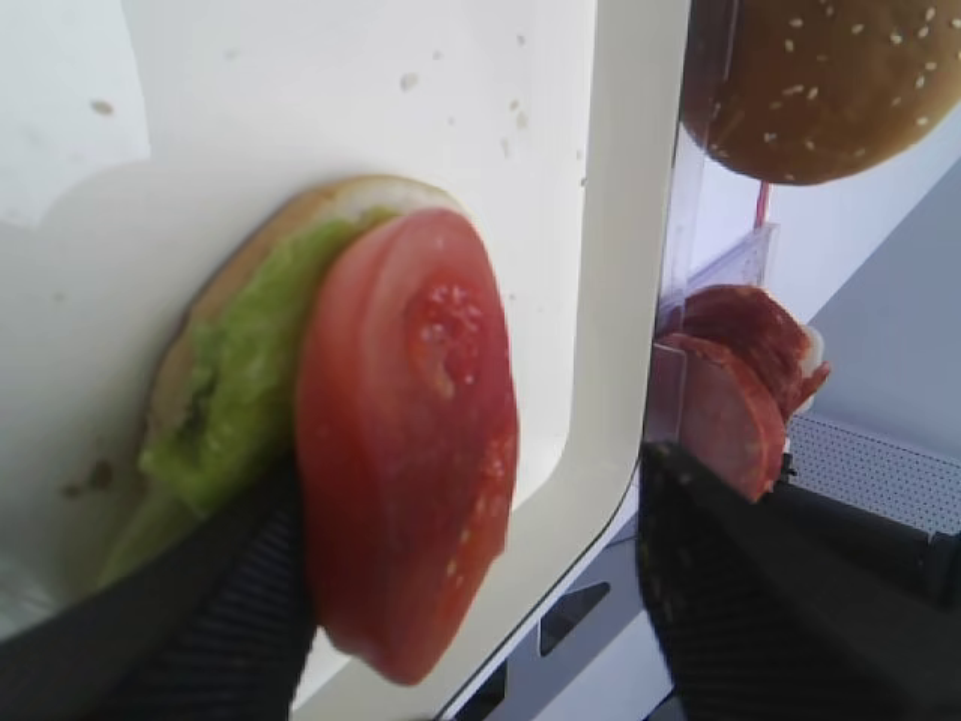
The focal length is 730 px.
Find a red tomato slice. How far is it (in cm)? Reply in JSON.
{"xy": [406, 389], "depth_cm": 11.0}
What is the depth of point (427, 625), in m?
0.122
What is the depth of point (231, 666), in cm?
8.0
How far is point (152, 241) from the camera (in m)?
0.118
